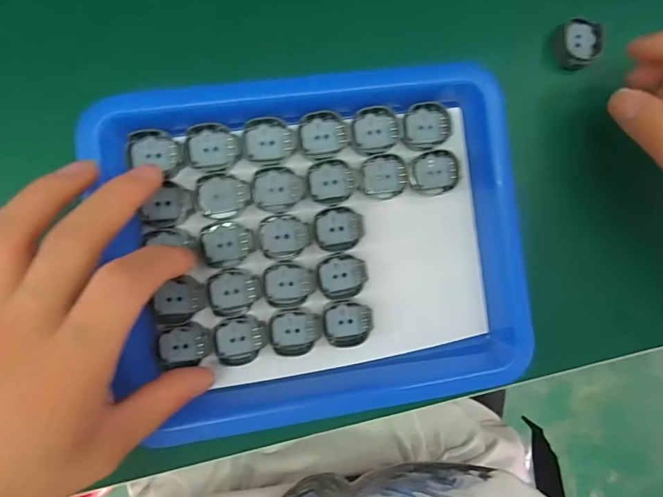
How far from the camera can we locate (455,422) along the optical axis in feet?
1.119

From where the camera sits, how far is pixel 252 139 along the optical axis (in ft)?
0.755

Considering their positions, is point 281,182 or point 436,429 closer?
point 281,182

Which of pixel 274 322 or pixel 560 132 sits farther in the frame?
pixel 560 132

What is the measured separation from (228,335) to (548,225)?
8.51 inches

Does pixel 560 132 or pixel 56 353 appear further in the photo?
pixel 560 132

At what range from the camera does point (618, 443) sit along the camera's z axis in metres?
1.055

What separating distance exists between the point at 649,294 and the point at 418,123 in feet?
0.613

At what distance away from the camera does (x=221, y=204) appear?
23.3cm

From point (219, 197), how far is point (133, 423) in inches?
4.43

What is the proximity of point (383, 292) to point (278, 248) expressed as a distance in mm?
68

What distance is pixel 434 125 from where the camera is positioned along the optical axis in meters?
0.235

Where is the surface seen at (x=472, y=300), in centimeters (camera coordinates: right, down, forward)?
(8.5, 3.1, 25.3)

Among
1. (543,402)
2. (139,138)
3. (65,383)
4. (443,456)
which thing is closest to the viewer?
(65,383)

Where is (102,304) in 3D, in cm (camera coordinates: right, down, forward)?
(-8.4, 2.0, 16.6)

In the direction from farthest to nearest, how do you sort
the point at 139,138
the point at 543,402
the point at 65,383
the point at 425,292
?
the point at 543,402
the point at 425,292
the point at 139,138
the point at 65,383

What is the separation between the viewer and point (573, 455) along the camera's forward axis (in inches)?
45.67

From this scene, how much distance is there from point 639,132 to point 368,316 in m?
0.170

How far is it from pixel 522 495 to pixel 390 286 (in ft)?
0.489

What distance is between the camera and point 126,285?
171 millimetres

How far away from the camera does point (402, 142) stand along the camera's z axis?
23.6cm

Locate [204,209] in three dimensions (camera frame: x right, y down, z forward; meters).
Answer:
(-0.067, -0.021, 0.233)

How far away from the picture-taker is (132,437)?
199 mm
